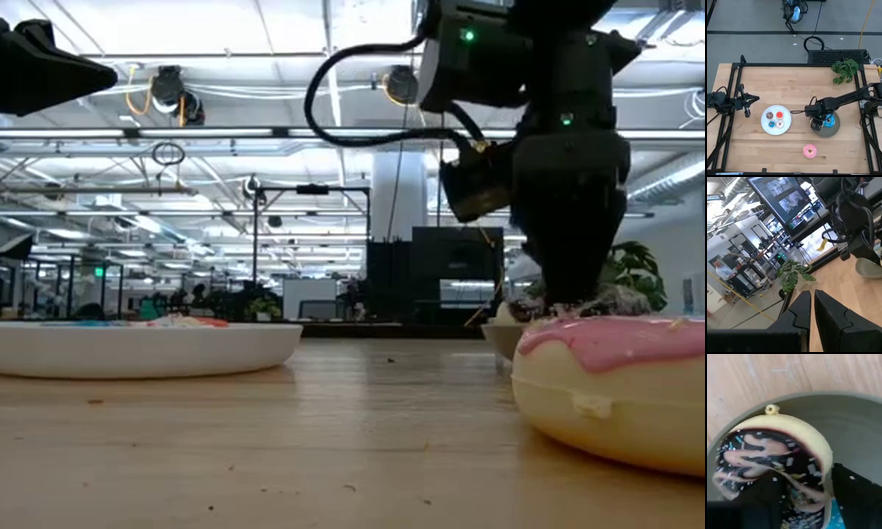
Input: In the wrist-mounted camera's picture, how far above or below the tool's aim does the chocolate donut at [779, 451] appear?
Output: Approximately 0.020 meters up.
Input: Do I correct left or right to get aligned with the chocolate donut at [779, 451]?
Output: Should be left.
